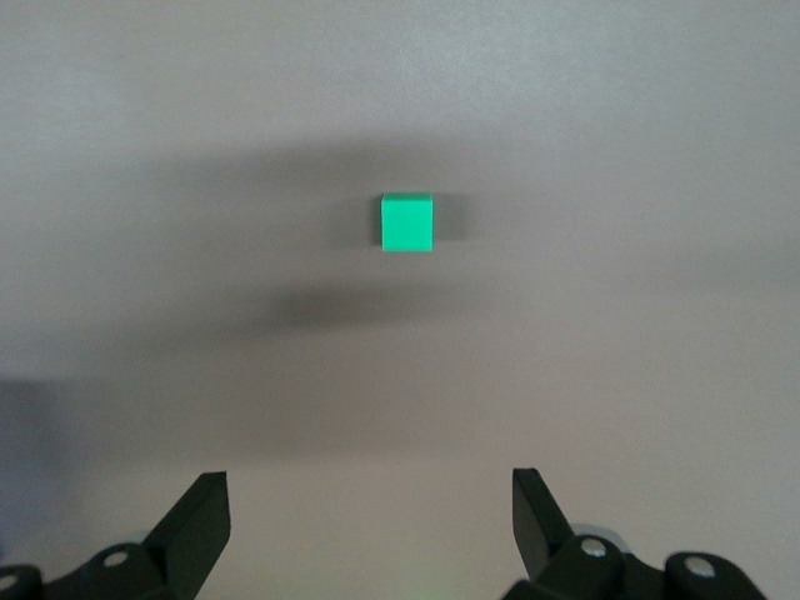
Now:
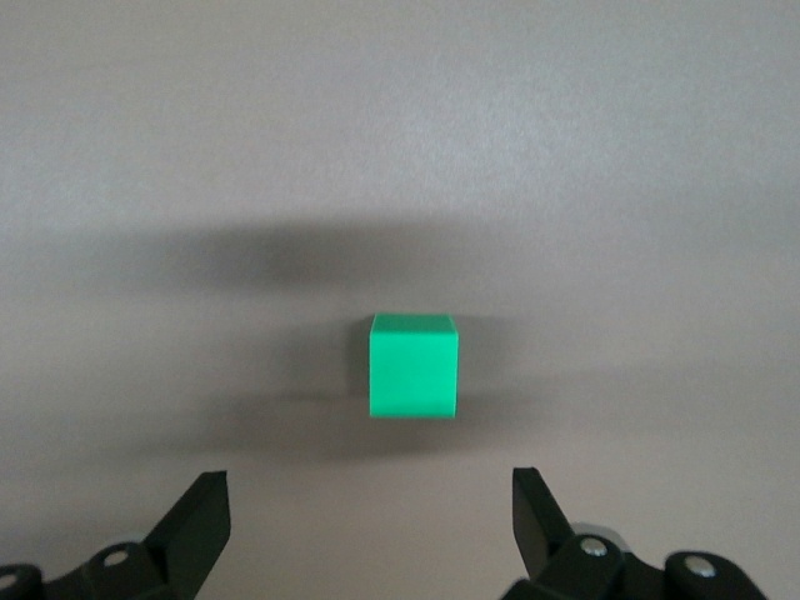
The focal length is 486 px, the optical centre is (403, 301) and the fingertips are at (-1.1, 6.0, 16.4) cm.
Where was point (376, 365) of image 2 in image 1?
[388, 232]
